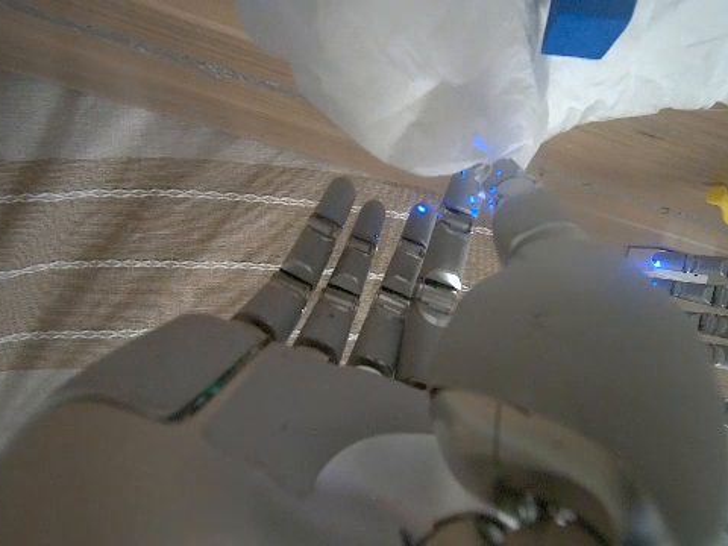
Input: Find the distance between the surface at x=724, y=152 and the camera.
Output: It's about 219 millimetres away.
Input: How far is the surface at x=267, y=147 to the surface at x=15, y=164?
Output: 360 millimetres or so.
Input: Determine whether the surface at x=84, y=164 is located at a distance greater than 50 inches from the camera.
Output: No
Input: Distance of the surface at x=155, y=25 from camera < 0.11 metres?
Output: No
